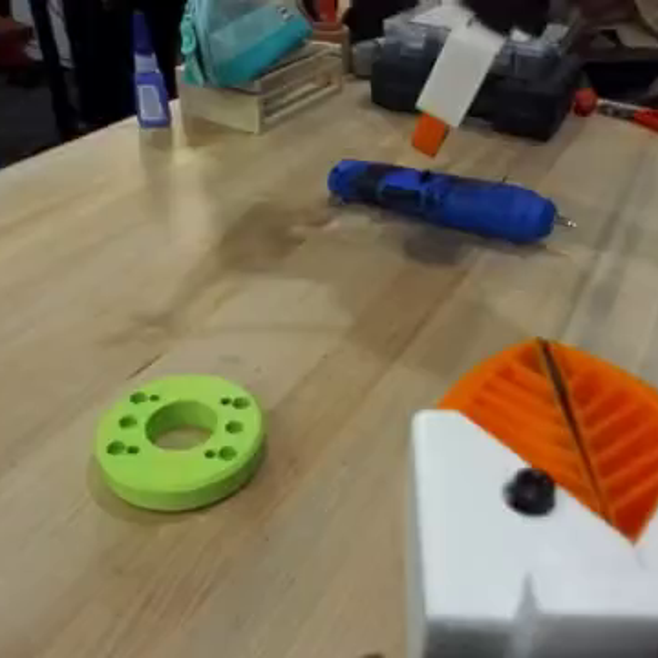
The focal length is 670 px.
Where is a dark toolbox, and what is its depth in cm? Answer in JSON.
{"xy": [521, 103], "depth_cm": 76.2}
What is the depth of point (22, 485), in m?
0.353
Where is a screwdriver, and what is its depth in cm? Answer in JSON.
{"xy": [488, 209], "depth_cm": 56.3}
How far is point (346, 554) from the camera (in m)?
0.332
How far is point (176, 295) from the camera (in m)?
0.497
